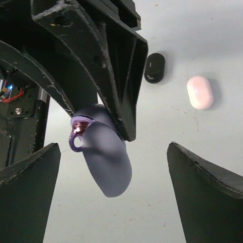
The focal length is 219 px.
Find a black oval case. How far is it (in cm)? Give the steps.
Pixel: (154, 67)
Endpoints: (153, 83), (156, 52)
Size in pixels = √((156 − 153)² + (83 − 52)²) = 31 px
Actual size ≈ 6.4 cm
Distance from the camera = focal length × actual size ÷ size in pixels = 219 × 6.4 ÷ 31 = 45.2 cm
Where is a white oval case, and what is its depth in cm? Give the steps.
Pixel: (200, 92)
Endpoints: (195, 75), (204, 109)
Size in pixels = √((204 − 195)² + (109 − 75)²) = 35 px
Actual size ≈ 6.5 cm
Distance from the camera = focal length × actual size ÷ size in pixels = 219 × 6.5 ÷ 35 = 40.7 cm
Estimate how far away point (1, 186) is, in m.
0.075
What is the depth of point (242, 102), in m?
0.388
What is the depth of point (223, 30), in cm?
44.6
